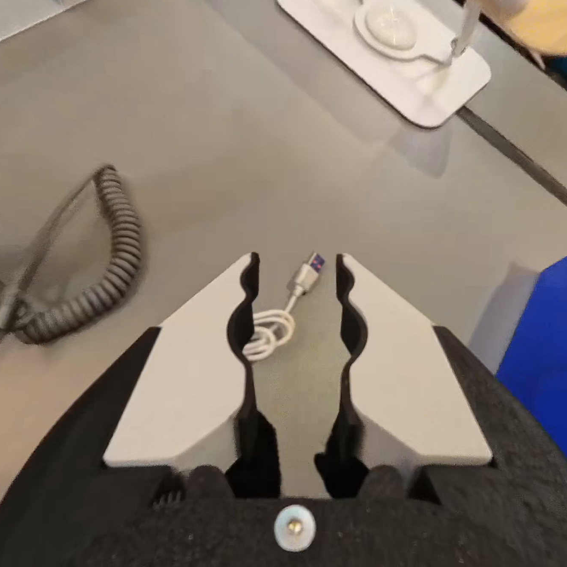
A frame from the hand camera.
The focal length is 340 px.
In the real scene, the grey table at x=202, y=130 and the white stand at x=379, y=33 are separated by 0.23 m, point to point.
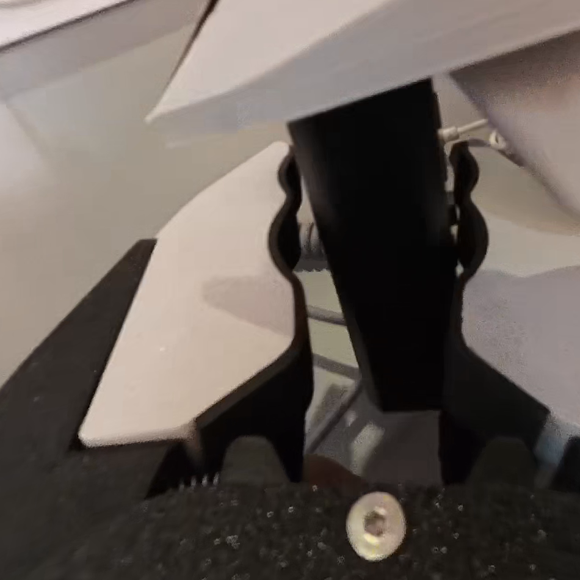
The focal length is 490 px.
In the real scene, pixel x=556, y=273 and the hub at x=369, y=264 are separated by 0.03 m, point to point.
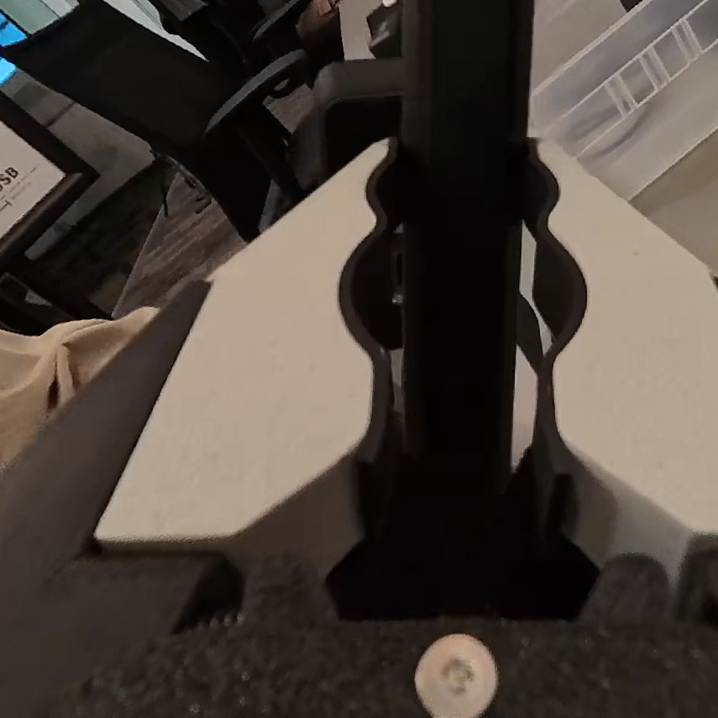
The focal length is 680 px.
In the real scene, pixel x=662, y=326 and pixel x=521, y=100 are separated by 0.06 m, point to point.
